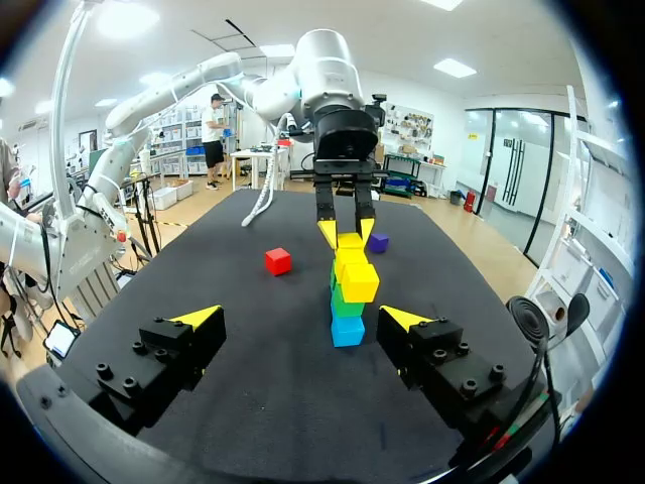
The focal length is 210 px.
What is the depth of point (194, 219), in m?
2.27
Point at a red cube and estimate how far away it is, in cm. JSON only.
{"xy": [276, 259], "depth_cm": 32.1}
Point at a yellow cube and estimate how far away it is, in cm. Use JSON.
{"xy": [359, 282], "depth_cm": 19.6}
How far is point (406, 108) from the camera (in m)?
3.62
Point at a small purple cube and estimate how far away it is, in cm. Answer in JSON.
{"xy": [377, 242], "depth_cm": 40.7}
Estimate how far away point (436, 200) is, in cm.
384.9
